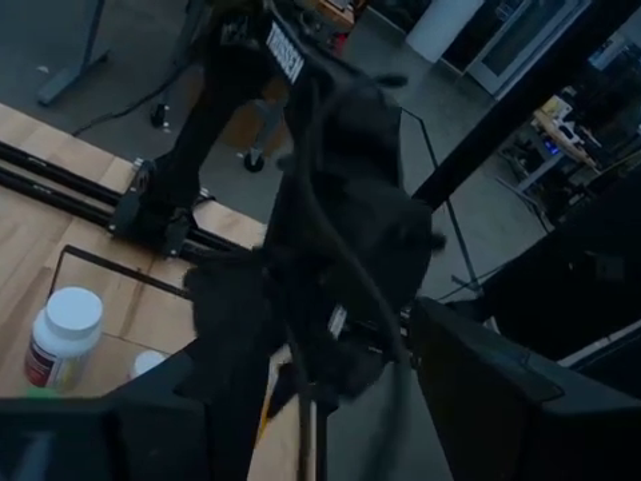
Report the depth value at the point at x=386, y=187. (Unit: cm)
27.3 centimetres.

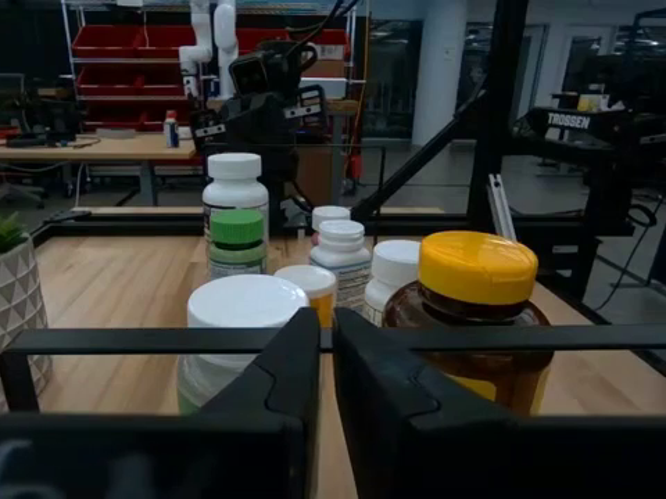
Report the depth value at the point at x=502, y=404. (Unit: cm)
18.0 centimetres.

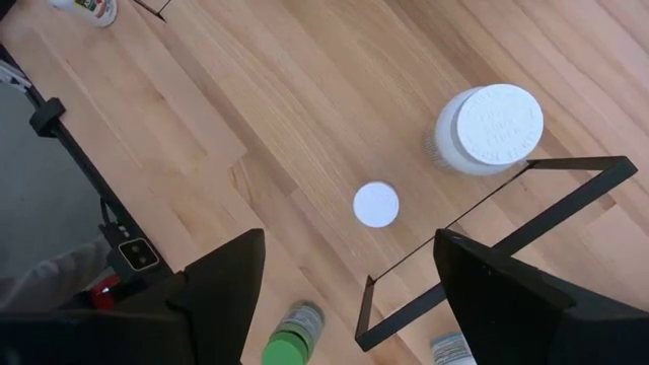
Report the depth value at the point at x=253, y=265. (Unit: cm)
9.2 centimetres.

